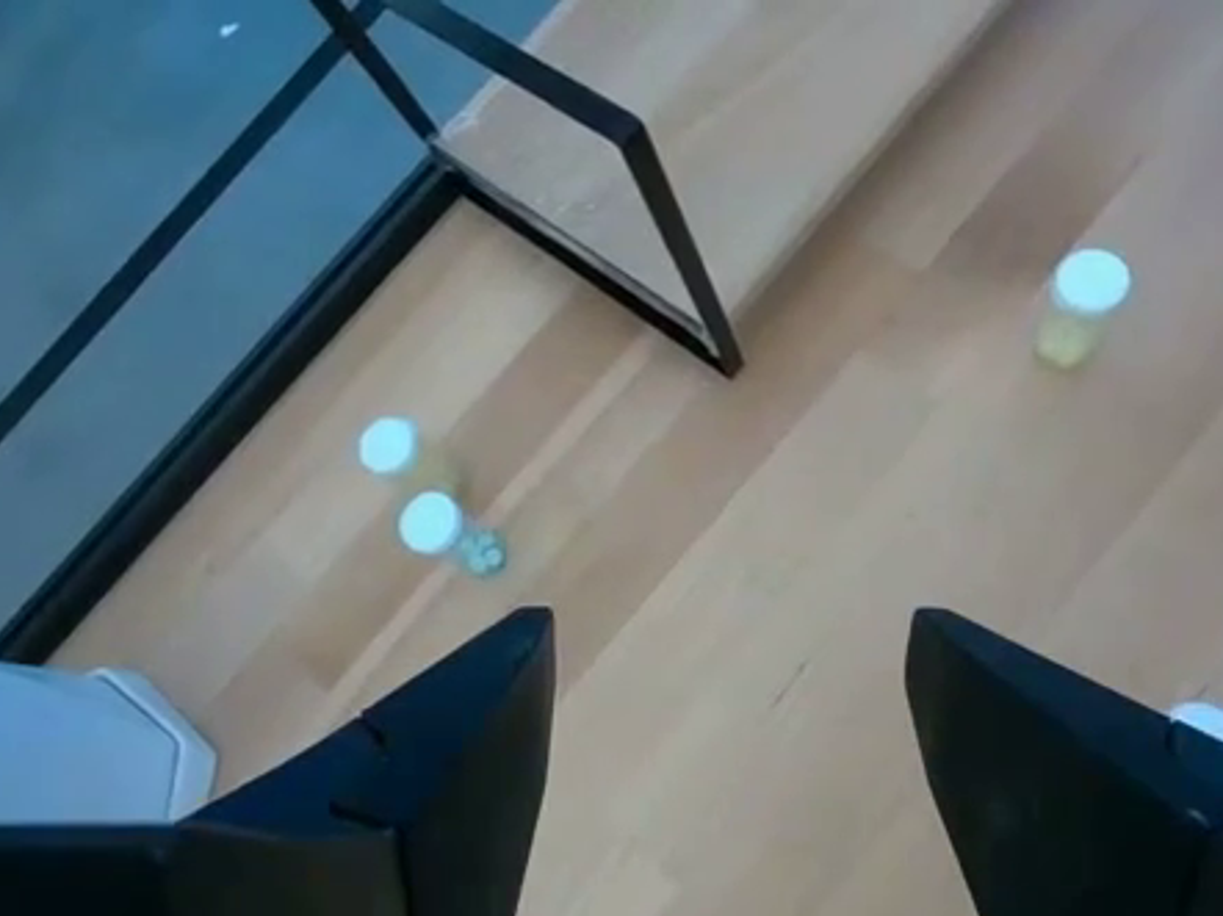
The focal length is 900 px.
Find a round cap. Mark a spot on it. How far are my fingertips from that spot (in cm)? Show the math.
Where the fingertips would meet: at (730, 662), depth ≈ 11.0 cm
Round cap: at (1091, 286), depth ≈ 34.2 cm
Forward = object depth - fingertip depth = 34.2 - 11.0 = 23.2 cm
Right of the fingertips ≈ 16.0 cm
Down from the fingertips ≈ -10.3 cm
Distance = sqrt(forward^2 + right^2 + down^2) = sqrt(23.2^2 + 16.0^2 + (-10.3)^2) = 30.0 cm
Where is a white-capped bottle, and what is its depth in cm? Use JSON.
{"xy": [438, 535], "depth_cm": 38.2}
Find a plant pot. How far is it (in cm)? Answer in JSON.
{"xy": [76, 748], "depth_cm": 37.1}
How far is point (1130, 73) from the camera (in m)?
0.43
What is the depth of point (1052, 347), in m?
0.39
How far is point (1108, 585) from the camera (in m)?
0.37
